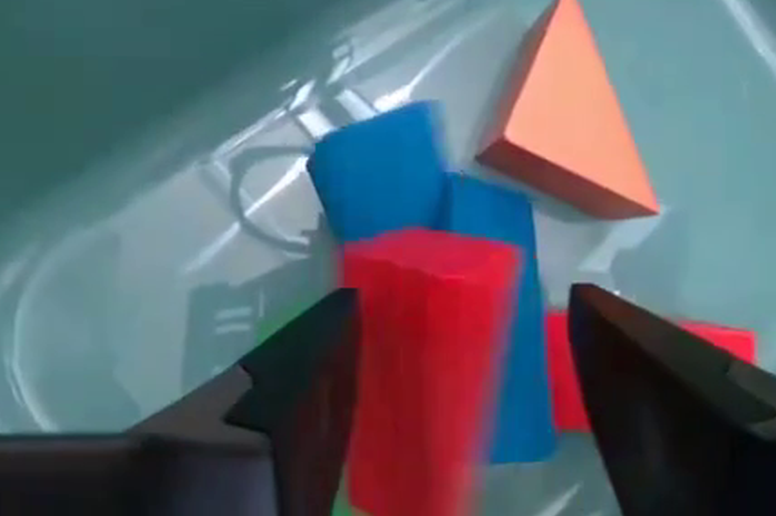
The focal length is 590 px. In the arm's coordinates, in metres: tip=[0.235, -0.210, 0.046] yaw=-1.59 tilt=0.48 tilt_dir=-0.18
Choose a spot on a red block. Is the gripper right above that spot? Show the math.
Red block: at (426, 363)
Going straight down, the gripper lands at: (465, 311)
Offset right in the picture ≈ -0.009 m
Offset up in the picture ≈ -0.006 m
Picture right, in the arm's axes = (cos(yaw), sin(yaw)) = (cos(-1.59), sin(-1.59)) = (-0.019, -1.000)
Picture up, in the arm's axes = (-sin(yaw), cos(yaw)) = (1.000, -0.019)
Move = offset right * picture right + offset up * picture up = -0.009 * (-0.019, -1.000) + (-0.006) * (1.000, -0.019) = (-0.006, 0.009) m
Goal = tip + move = (0.235, -0.210) + (-0.006, 0.009) = (0.229, -0.201) m
Distance to move = sqrt((-0.006)^2 + 0.009^2) = 0.011 m
Lined up (within 0.02 m)? 0.011 < 0.02, so yes
